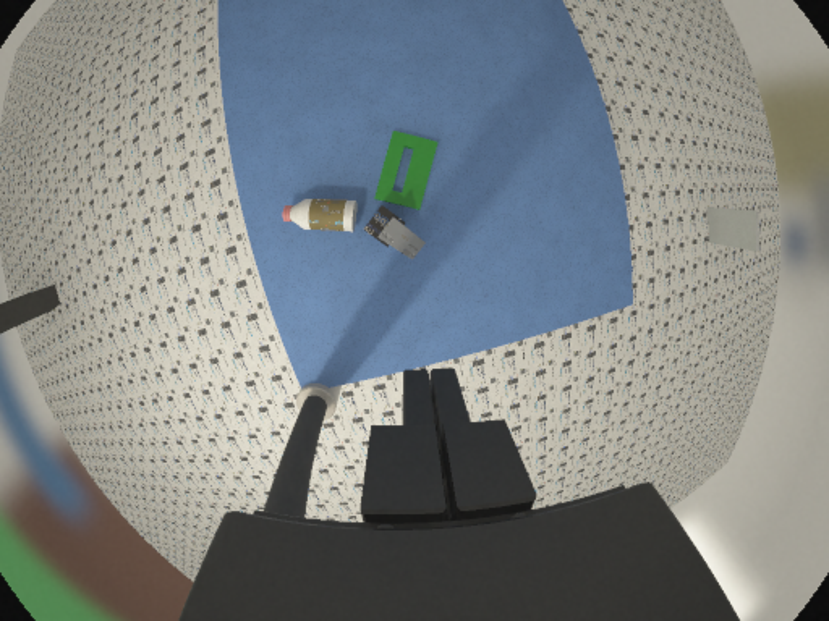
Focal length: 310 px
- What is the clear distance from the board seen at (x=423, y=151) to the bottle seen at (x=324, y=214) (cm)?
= 3.2
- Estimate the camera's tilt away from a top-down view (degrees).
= 17
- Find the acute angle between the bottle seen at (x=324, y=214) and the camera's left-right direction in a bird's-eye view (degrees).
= 6
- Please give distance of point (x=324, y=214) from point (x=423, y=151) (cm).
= 20.9
